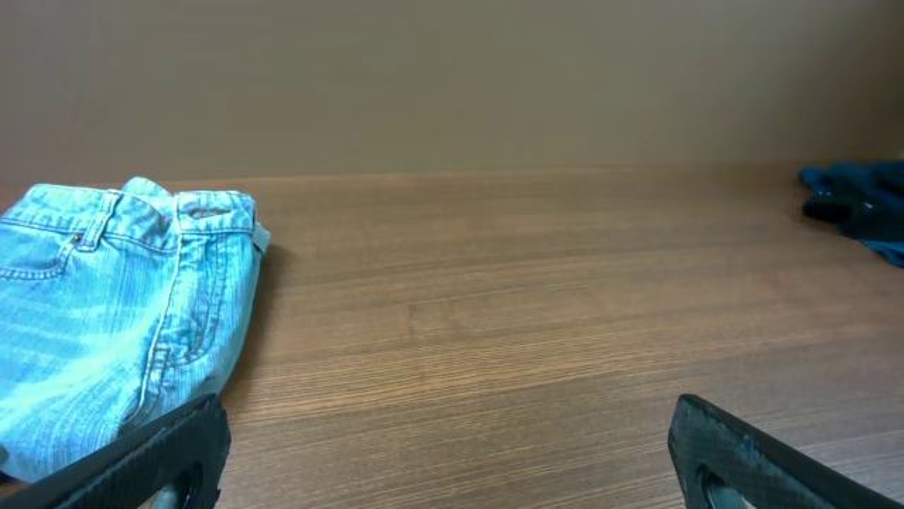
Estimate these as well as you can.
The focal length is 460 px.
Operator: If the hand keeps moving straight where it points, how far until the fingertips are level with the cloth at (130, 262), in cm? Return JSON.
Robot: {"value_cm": 22.8}
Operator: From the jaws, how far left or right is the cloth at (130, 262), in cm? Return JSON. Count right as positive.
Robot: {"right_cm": -23.8}
